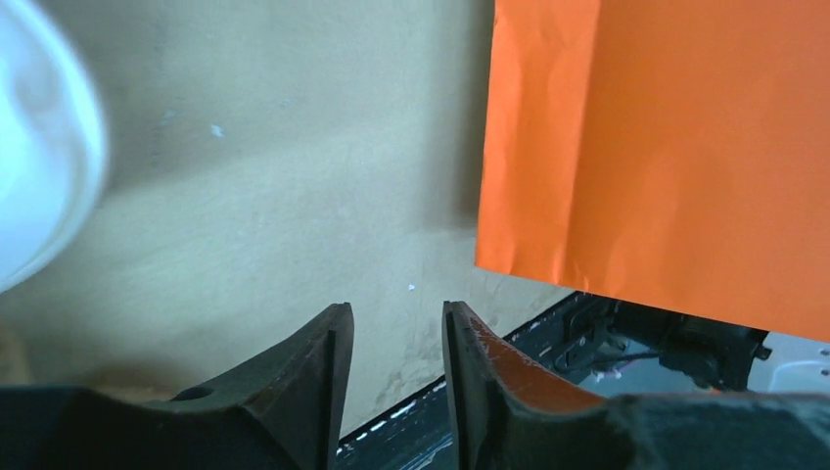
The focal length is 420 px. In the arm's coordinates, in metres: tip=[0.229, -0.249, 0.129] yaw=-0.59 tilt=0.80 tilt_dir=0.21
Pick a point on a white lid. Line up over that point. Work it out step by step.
White lid: pixel (53, 136)
Spot straight below the gripper: (284, 232)
Offset right in the picture: about -0.091 m
Offset up in the picture: about 0.056 m
Picture right, in the arm's axes = (cos(yaw), sin(yaw)) = (cos(-0.59), sin(-0.59)) = (0.831, -0.556)
Picture up, in the arm's axes = (-sin(yaw), cos(yaw)) = (0.556, 0.831)
Move = offset right * picture right + offset up * picture up = -0.091 * (0.831, -0.556) + 0.056 * (0.556, 0.831) = (-0.044, 0.097) m
Goal = tip + move = (0.229, -0.249) + (-0.044, 0.097) = (0.185, -0.152) m
Distance to move = sqrt((-0.044)^2 + 0.097^2) = 0.107 m
Lined up already (within 0.02 m)? 0.107 >= 0.02, so no
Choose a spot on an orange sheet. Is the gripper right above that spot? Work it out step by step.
Orange sheet: pixel (655, 186)
Spot straight below the gripper: (284, 232)
Offset right in the picture: about 0.148 m
Offset up in the picture: about 0.032 m
Picture right, in the arm's axes = (cos(yaw), sin(yaw)) = (cos(-0.59), sin(-0.59)) = (0.831, -0.556)
Picture up, in the arm's axes = (-sin(yaw), cos(yaw)) = (0.556, 0.831)
Move = offset right * picture right + offset up * picture up = 0.148 * (0.831, -0.556) + 0.032 * (0.556, 0.831) = (0.141, -0.056) m
Goal = tip + move = (0.229, -0.249) + (0.141, -0.056) = (0.370, -0.305) m
Distance to move = sqrt(0.141^2 + (-0.056)^2) = 0.152 m
Lined up (within 0.02 m)? 0.152 >= 0.02, so no
